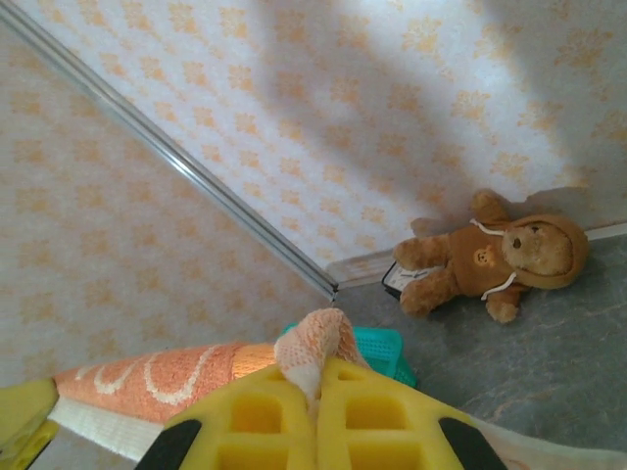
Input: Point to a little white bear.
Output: no little white bear in this image
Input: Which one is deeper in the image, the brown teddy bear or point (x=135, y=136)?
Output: point (x=135, y=136)
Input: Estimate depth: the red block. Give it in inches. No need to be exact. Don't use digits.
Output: no red block in view
